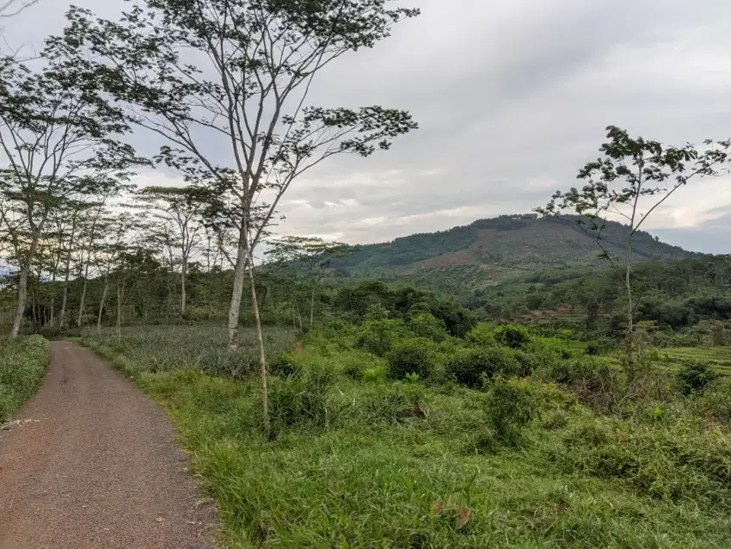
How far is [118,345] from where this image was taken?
17.3 meters

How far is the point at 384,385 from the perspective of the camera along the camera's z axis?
35.6 feet

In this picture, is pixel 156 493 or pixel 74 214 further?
pixel 74 214

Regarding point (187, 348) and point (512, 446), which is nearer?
point (512, 446)

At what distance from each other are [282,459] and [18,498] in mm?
2638

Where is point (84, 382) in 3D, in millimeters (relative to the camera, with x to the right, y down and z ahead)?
(-7296, 2804, 10898)

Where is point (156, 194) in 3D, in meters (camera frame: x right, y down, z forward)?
(-12.45, -4.73, 24.94)

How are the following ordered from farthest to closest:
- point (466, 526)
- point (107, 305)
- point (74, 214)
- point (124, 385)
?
1. point (107, 305)
2. point (74, 214)
3. point (124, 385)
4. point (466, 526)

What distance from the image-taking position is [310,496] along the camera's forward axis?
3.80 meters

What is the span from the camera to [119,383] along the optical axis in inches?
425

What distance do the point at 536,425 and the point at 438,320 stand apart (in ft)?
71.5

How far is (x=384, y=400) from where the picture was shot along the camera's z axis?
303 inches

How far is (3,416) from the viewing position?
710 centimetres

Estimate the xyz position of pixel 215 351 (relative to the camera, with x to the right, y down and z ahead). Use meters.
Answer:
(-4.39, 2.25, 12.27)

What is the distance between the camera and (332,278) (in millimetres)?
38312

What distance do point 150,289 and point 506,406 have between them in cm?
3275

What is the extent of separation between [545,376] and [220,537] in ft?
35.4

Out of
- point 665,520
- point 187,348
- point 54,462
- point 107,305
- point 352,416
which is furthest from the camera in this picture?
point 107,305

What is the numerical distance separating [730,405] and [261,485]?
9513 mm

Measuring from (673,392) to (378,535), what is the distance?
391 inches

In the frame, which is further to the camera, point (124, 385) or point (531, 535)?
point (124, 385)

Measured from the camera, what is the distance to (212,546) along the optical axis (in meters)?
3.45

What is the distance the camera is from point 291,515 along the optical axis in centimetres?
359
